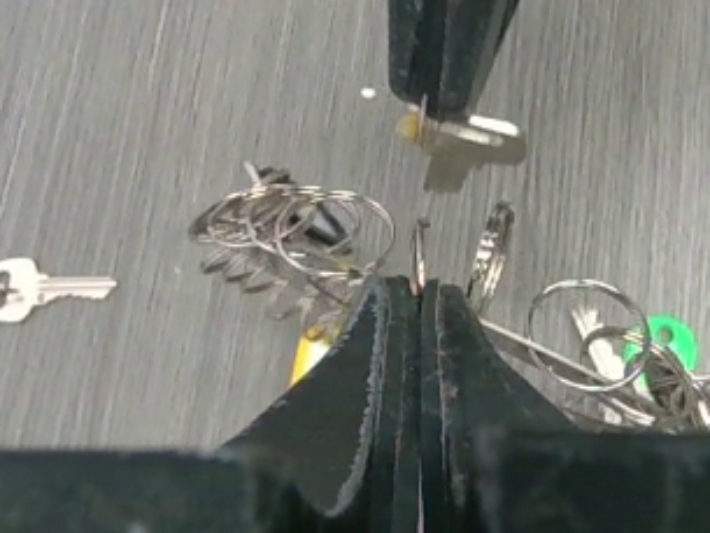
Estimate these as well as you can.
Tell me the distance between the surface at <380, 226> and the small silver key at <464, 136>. 6.9 inches
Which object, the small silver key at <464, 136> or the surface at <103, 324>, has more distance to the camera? the surface at <103, 324>
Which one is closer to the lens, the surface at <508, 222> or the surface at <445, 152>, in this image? the surface at <445, 152>
